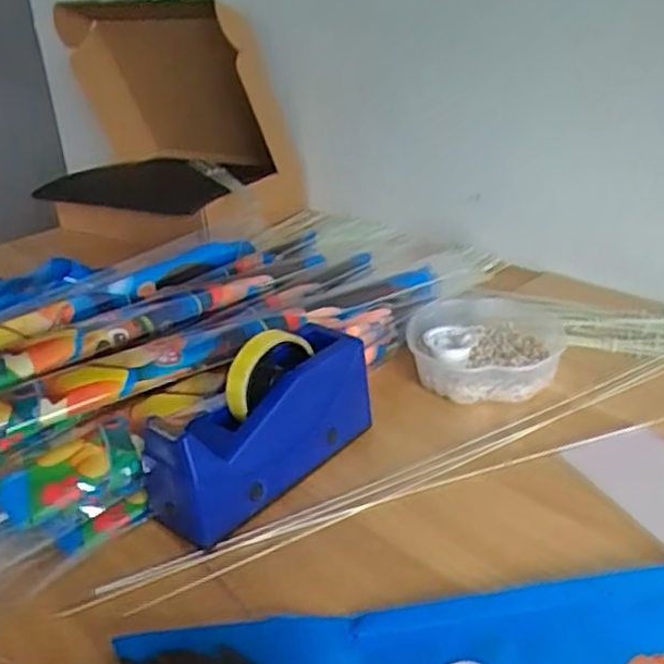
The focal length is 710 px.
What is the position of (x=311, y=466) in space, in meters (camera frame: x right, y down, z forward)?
(-0.017, 0.112, 0.594)

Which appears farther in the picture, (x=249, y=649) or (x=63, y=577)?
(x=63, y=577)

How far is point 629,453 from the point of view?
1.957 feet

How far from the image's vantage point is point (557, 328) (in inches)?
30.21

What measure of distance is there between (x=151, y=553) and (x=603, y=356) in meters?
0.48

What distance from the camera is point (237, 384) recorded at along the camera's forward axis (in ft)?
1.81

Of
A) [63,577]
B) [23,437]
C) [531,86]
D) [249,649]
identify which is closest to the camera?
[249,649]

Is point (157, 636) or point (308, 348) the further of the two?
point (308, 348)

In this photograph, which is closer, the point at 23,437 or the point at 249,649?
the point at 249,649

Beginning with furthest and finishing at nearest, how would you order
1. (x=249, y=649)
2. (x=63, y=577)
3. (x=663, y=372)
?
(x=663, y=372)
(x=63, y=577)
(x=249, y=649)

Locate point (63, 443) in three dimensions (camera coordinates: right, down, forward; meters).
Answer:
(-0.213, 0.089, 0.568)

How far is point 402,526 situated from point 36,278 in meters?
0.76

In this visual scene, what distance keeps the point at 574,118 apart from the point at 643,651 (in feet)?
4.48

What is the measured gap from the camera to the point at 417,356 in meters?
0.70

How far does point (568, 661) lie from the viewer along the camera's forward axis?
42.5 centimetres

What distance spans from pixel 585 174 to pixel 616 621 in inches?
55.23

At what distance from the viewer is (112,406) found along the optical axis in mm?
597

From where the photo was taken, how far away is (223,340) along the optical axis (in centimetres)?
65.4

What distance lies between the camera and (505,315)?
0.78m

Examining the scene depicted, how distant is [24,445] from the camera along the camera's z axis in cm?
57.2

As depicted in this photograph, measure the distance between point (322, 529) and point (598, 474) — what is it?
0.762 feet

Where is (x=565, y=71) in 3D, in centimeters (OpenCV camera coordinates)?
(48.8, -54.4, 149.3)

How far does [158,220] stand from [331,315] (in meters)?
0.63
